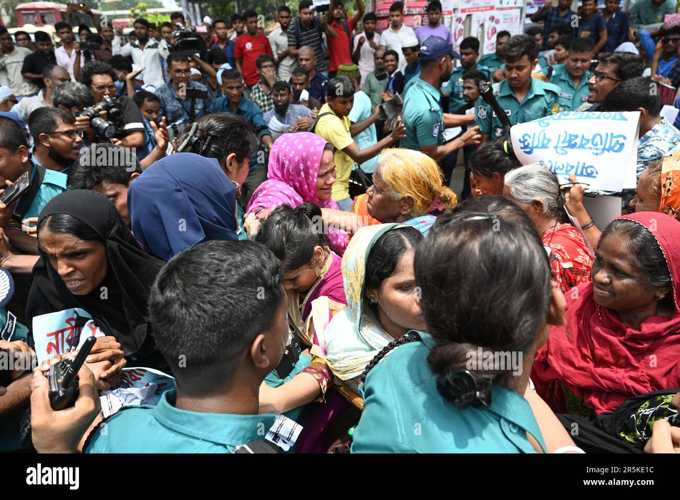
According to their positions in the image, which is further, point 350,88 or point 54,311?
point 350,88

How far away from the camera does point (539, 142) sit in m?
2.99

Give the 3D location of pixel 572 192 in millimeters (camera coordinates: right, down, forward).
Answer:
(1283, -319, 2666)

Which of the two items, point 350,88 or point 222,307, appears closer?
point 222,307

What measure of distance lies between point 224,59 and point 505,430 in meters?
7.97

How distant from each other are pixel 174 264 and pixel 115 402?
791 millimetres

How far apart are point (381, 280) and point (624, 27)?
28.7 feet

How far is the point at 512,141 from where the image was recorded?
308 centimetres

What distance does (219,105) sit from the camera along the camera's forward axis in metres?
5.74

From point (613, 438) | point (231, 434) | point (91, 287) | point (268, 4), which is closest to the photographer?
point (231, 434)

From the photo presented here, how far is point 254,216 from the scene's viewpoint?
2895mm

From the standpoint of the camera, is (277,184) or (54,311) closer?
(54,311)

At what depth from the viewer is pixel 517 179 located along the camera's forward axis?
2.60m

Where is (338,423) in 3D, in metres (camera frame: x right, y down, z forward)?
(-0.01, 0.78, 2.17)

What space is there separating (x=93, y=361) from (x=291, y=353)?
777 millimetres

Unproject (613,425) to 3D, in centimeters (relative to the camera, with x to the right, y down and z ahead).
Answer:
(96, 61, 169)

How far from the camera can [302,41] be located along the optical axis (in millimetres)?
8188

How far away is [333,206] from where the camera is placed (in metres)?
3.62

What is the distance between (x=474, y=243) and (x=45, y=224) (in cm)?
179

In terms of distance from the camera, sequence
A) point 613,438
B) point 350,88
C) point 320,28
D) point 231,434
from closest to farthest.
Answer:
point 231,434
point 613,438
point 350,88
point 320,28

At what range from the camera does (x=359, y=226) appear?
3082 millimetres

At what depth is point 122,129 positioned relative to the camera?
452cm
